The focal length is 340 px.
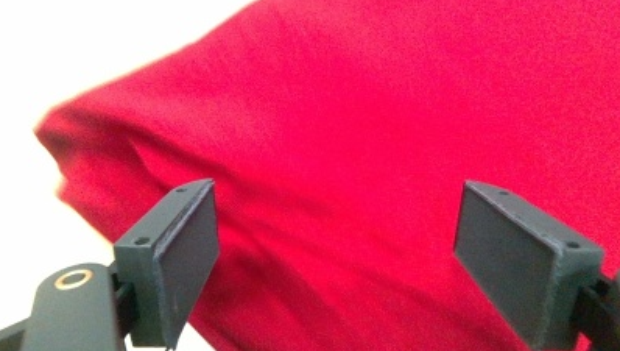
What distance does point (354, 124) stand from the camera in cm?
16.5

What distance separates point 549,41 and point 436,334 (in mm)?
160

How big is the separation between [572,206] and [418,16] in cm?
12.3

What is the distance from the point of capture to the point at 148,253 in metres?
0.06

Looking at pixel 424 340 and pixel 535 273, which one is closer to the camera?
pixel 535 273

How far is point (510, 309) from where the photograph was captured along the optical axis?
77 millimetres

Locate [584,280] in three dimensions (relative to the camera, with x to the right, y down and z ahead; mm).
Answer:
(53, 20, 65)

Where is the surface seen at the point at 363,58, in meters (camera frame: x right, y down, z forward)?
(0.028, -0.060, 0.175)

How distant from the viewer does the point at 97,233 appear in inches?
4.84

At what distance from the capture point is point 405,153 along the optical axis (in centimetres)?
15.9

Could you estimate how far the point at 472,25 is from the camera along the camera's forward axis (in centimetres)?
18.4

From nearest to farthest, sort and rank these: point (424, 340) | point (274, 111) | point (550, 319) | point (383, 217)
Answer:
point (550, 319), point (424, 340), point (383, 217), point (274, 111)

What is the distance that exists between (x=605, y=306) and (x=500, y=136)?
11.4 cm

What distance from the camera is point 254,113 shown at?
166mm

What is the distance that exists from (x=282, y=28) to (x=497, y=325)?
167 millimetres

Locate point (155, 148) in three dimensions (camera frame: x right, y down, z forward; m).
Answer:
(-0.071, -0.012, 0.154)

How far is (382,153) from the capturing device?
159 mm

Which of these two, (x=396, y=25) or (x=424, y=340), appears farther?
(x=396, y=25)

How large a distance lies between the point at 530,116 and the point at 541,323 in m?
0.13

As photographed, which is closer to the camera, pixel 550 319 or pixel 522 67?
pixel 550 319

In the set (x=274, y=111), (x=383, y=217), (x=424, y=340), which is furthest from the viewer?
(x=274, y=111)

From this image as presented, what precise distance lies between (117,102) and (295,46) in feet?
0.31

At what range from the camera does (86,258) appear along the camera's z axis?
12.4cm
